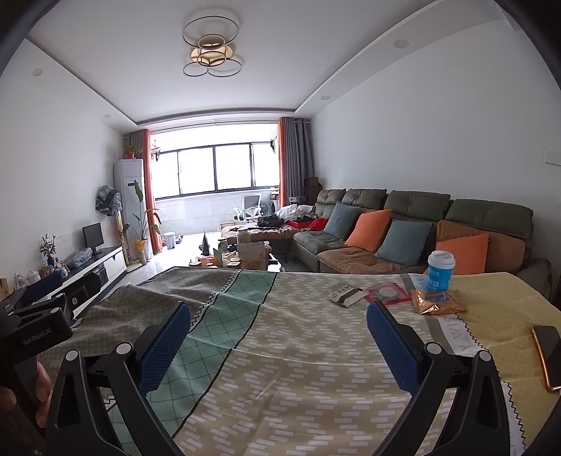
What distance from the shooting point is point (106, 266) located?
1.898m

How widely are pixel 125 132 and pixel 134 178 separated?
1.063 m

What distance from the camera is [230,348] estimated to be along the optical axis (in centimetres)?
24.7

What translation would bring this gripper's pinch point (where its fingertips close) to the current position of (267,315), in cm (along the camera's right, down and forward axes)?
(-1.5, 7.8, 19.2)

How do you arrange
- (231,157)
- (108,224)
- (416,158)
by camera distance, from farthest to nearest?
(231,157), (108,224), (416,158)

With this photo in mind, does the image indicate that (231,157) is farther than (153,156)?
Yes

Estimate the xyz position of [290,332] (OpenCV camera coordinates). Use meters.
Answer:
(0.018, 0.124, 0.279)

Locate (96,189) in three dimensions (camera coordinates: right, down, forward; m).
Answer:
(-2.498, -0.735, 2.154)

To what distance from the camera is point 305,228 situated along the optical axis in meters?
2.572

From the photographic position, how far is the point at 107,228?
241.9 centimetres

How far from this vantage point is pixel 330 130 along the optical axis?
9.624ft

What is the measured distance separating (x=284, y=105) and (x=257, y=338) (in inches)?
143.81

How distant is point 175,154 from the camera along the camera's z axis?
4256 millimetres

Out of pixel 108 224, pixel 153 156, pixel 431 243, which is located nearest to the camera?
pixel 431 243

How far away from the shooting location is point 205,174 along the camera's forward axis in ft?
15.094

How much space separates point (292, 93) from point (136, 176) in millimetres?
2675

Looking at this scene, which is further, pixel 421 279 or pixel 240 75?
pixel 240 75

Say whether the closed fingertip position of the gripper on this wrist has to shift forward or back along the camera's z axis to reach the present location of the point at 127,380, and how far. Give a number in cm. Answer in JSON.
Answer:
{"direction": "back", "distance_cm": 8.3}

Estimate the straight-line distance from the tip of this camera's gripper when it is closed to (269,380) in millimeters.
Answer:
132

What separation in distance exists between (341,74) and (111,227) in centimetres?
372.3

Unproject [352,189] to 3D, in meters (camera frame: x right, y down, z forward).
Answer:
(0.866, -0.599, 2.327)

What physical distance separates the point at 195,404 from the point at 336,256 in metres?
1.493

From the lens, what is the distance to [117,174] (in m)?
2.599

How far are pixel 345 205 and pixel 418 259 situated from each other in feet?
3.610

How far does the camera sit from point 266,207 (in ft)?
14.099

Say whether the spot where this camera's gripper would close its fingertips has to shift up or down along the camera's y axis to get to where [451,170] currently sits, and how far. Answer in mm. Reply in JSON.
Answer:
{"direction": "up", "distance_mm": 584}

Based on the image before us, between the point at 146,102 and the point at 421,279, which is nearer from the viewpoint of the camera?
the point at 421,279
